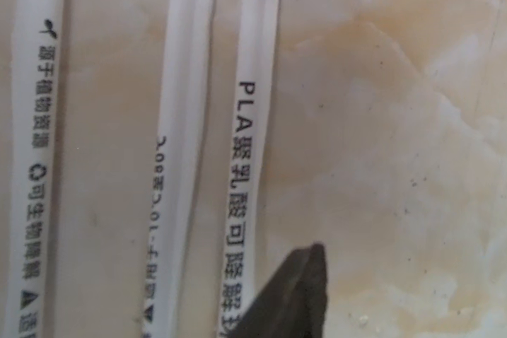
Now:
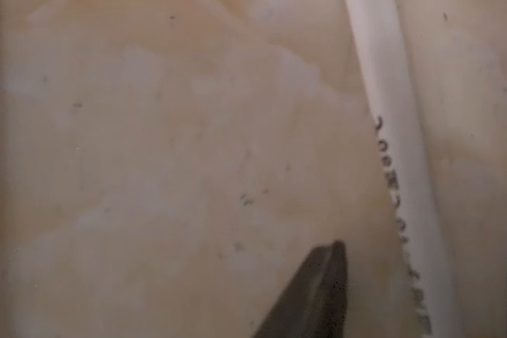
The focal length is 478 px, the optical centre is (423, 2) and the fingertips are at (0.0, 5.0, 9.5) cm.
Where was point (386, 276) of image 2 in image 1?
[486, 241]
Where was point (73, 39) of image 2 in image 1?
[325, 65]
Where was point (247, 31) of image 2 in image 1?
[422, 80]
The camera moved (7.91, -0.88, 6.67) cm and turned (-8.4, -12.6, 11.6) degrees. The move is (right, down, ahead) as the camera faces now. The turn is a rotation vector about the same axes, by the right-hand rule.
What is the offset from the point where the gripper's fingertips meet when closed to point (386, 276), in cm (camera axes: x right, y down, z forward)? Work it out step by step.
In image 1: (486, 241)
Lens distortion: small
With the camera's turn undone = (486, 241) rotated by (8.4, 12.6, -11.6) degrees = (632, 143)
Disparity in x = 632 - 386 = 246 px
Pixels from centre = 632 - 423 = 209 px
Depth = (focal length × move right - pixels from centre × move ahead) / disparity = (478 × 7.91 - 209 × 6.67) / 246 = (3780.98 - 1394.03) / 246 = 2386.95 / 246 = 9.7 cm
Right of the camera ≈ -0.8 cm
Down from the camera ≈ 5.2 cm
From the fingertips = (right, down, depth) - fingertips = (-0.8, 5.2, 9.7) - (0.0, 5.0, 9.5) = (-0.8, 0.2, 0.2) cm
Would the fingertips close on that exact spot? yes
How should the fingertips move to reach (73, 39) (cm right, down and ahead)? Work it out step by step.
In image 1: (325, 65)
Lens distortion: small
With the camera's turn undone = (325, 65) rotated by (8.4, 12.6, -11.6) degrees = (439, 2)
Disparity in x = 439 - 73 = 366 px
Pixels from centre = 439 - 423 = 16 px
Depth = (focal length × move right - pixels from centre × move ahead) / disparity = (478 × 7.91 - 16 × 6.67) / 366 = (3780.98 - 106.72) / 366 = 3674.26 / 366 = 10.0 cm
Right of the camera = (x - centre x) × depth / focal length = (73 - 423) × 10.0 / 478 = -7.3 cm
Down from the camera = (y - centre y) × depth / focal length = (39 - 2) × 10.0 / 478 = 0.8 cm
From the fingertips = (right, down, depth) - fingertips = (-7.3, 0.8, 10.0) - (0.0, 5.0, 9.5) = (-7.3, -4.2, 0.5) cm
Would the fingertips close on that exact spot? no
